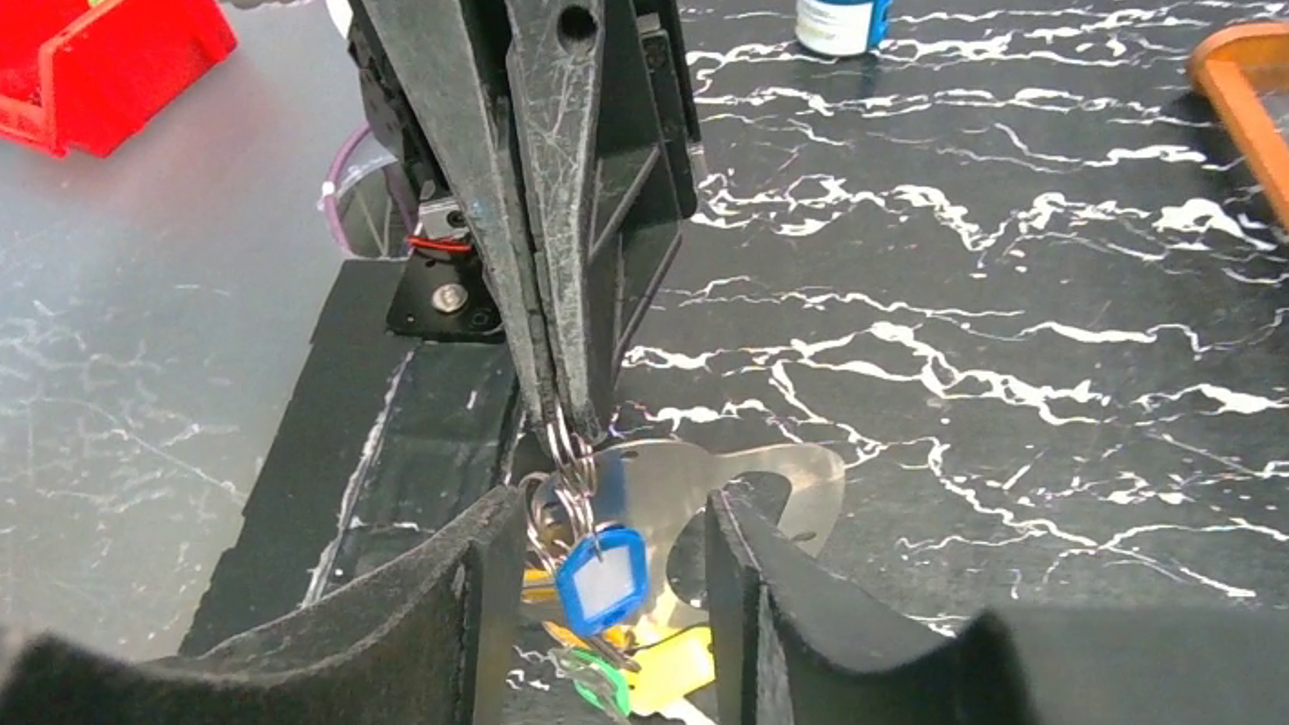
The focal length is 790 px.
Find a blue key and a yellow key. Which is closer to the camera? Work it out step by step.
Blue key: at (600, 577), depth ≈ 16.9 cm
Yellow key: at (691, 664), depth ≈ 30.4 cm
Depths: 16.9 < 30.4
Closer to the camera: blue key
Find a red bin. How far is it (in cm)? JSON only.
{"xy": [66, 57], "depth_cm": 50.0}
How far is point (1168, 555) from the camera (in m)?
0.334
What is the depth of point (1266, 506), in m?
0.342
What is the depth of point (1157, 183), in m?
0.453
